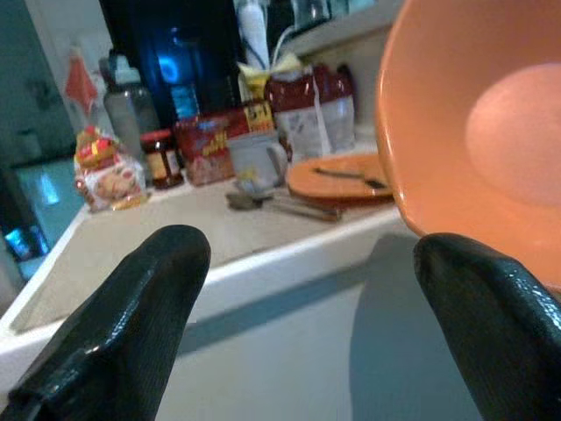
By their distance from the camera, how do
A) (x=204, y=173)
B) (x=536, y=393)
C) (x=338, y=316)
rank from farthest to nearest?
(x=204, y=173) → (x=338, y=316) → (x=536, y=393)

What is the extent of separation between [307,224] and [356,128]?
1.265 ft

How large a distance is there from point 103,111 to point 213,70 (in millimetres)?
253

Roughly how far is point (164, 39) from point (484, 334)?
0.85 meters

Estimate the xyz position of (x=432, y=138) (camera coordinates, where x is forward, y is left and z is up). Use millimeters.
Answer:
(228, -95, 47)

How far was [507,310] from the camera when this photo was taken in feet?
0.21

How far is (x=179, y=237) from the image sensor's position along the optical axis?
0.09 metres

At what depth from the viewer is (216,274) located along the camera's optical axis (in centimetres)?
33.1

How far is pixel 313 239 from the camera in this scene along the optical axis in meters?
0.36

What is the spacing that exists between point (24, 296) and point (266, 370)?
0.26m

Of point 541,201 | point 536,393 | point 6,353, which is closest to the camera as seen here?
point 536,393

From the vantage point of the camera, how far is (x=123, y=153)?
62.3cm

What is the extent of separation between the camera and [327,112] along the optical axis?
680mm

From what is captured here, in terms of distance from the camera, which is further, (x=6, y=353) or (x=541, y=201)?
(x=6, y=353)

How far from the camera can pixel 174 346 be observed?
82 millimetres

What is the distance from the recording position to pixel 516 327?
0.06 m

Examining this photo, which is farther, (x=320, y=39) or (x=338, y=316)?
(x=320, y=39)

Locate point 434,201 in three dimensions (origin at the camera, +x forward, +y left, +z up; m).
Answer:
(0.207, -0.087, 0.006)

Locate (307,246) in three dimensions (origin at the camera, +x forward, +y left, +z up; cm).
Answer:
(35.0, -2.2, -3.4)

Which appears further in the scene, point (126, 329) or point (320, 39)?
point (320, 39)

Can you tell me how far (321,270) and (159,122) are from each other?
59.5 cm

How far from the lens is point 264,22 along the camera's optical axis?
0.85 meters
